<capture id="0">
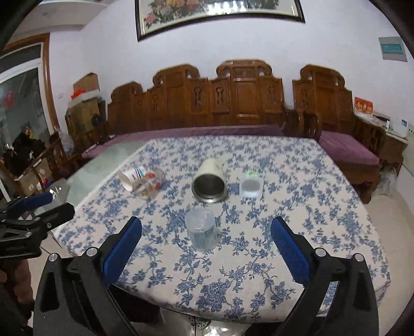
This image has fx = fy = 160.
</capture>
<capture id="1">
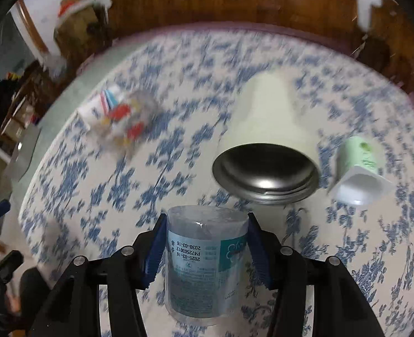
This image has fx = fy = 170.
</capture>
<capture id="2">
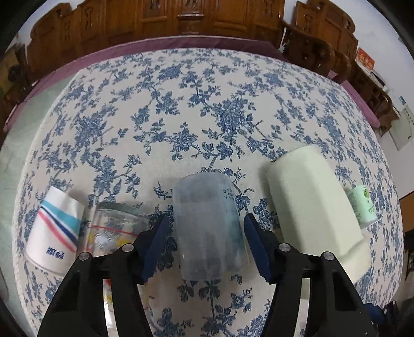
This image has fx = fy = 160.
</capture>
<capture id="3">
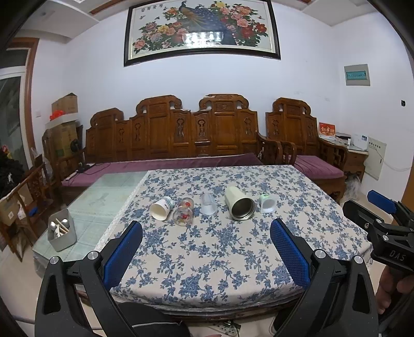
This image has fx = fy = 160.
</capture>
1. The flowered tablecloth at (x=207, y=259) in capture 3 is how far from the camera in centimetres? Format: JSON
{"estimate_cm": 39.2}
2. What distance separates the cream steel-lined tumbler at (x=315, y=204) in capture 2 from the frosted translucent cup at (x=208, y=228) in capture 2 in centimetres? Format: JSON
{"estimate_cm": 8.8}
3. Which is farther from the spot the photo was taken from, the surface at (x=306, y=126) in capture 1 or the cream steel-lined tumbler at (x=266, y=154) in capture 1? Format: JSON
{"estimate": "surface at (x=306, y=126) in capture 1"}
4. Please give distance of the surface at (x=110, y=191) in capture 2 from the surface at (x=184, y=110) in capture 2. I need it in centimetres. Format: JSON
{"estimate_cm": 15.3}
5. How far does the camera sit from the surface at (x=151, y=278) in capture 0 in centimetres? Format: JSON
{"estimate_cm": 25.2}
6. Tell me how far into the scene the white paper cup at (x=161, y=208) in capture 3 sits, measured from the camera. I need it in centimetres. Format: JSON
{"estimate_cm": 53.8}
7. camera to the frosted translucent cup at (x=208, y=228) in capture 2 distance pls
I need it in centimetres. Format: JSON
{"estimate_cm": 11.2}
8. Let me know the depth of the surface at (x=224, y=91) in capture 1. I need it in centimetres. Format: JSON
{"estimate_cm": 26.5}
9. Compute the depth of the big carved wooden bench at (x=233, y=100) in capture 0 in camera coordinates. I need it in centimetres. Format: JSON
{"estimate_cm": 135.8}
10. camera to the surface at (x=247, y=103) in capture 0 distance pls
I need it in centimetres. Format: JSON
{"estimate_cm": 133.0}
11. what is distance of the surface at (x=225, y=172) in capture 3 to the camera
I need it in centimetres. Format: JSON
{"estimate_cm": 93.1}
